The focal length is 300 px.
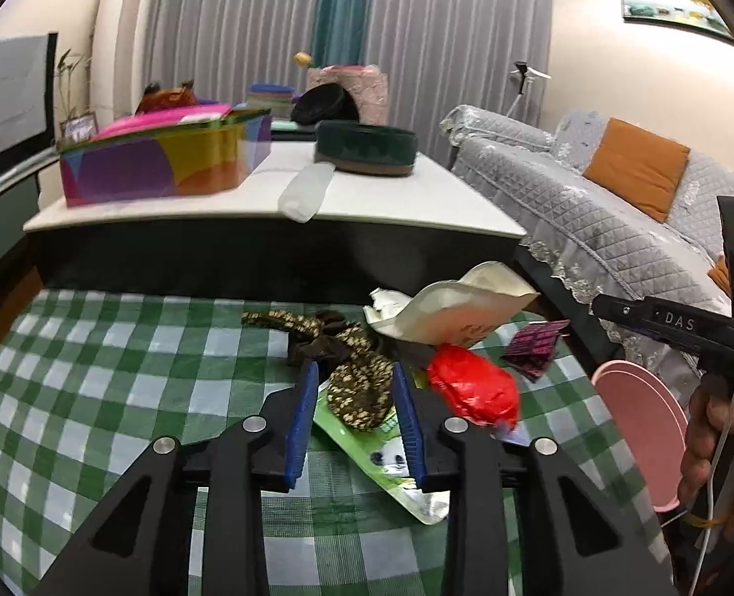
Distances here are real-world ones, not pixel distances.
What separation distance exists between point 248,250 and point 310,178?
10.7cm

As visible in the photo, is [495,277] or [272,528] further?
[495,277]

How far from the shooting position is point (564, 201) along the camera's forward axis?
772 mm

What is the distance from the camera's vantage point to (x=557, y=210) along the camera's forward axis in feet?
2.634

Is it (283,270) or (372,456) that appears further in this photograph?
(283,270)

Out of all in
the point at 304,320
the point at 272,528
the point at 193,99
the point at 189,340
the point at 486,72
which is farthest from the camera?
the point at 486,72

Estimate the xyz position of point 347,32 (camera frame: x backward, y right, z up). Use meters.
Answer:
(-1.361, -0.108, 1.671)

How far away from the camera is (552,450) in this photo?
0.063 meters

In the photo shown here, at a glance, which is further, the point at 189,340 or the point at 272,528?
the point at 189,340

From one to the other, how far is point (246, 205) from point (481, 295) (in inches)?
7.93

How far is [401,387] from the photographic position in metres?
0.103

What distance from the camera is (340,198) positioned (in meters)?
0.274

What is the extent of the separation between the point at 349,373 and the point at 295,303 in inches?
4.93

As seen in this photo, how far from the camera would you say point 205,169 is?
23.8cm

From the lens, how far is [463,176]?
1.432m

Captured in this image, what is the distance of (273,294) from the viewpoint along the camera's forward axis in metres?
0.286

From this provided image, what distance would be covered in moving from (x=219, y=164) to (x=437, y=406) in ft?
0.904

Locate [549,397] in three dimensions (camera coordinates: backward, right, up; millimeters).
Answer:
(-240, 174, -95)

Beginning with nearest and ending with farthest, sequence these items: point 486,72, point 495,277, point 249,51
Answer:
point 495,277
point 249,51
point 486,72

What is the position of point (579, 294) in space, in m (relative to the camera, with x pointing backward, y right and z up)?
(-0.708, 0.605, 0.006)

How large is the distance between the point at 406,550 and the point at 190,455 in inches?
5.82

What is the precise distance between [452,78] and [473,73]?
0.183 meters

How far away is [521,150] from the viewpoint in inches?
52.30
